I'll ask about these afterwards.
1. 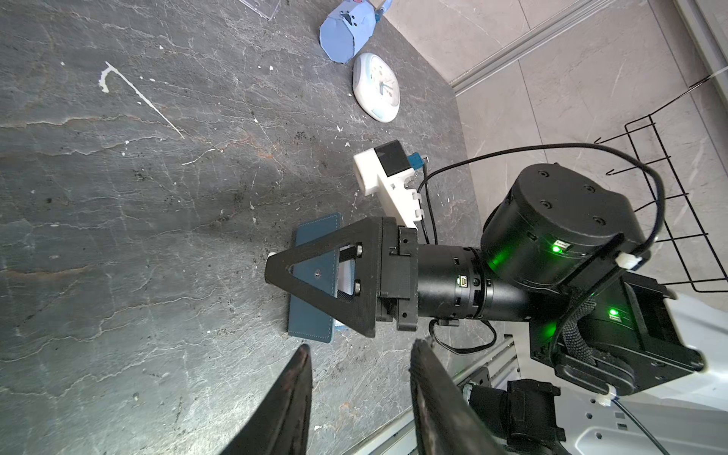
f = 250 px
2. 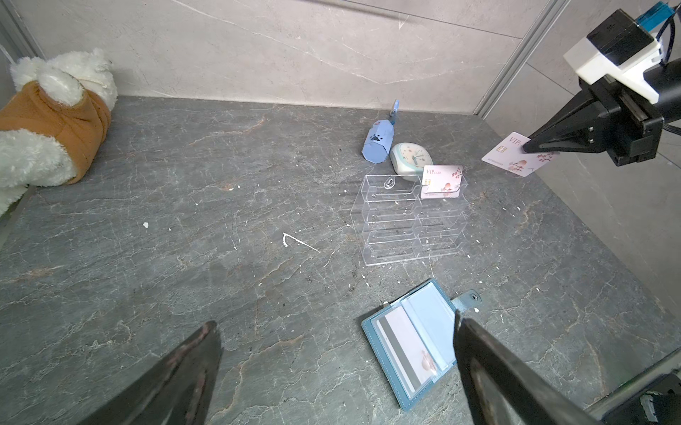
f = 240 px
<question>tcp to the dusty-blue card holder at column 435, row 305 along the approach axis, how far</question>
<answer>20 centimeters</answer>
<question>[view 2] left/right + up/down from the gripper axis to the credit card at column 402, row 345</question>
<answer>right 9 centimeters / down 22 centimeters</answer>
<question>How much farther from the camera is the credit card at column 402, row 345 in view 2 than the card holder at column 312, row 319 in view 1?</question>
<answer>9 centimeters</answer>
